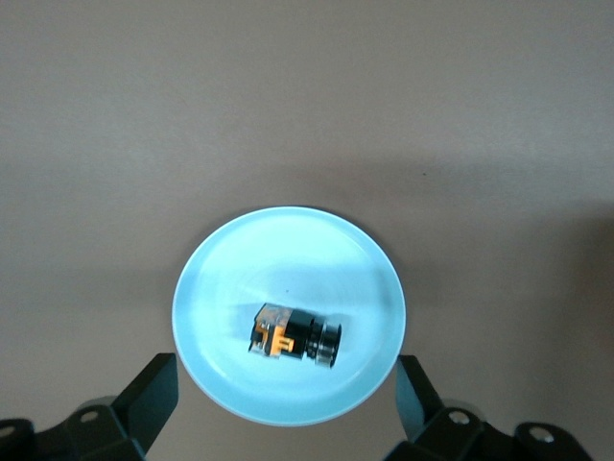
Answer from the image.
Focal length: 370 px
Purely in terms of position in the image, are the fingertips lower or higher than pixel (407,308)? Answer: lower
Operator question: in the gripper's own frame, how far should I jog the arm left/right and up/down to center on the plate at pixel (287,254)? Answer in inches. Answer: left: 0.3 in; up: 1.4 in
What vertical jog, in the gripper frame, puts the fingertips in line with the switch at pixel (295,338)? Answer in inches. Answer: down: 1.0 in
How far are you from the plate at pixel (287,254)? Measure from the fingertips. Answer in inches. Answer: around 5.7 in
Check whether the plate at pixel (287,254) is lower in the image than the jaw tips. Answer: no
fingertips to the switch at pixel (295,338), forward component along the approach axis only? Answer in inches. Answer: around 4.3 in
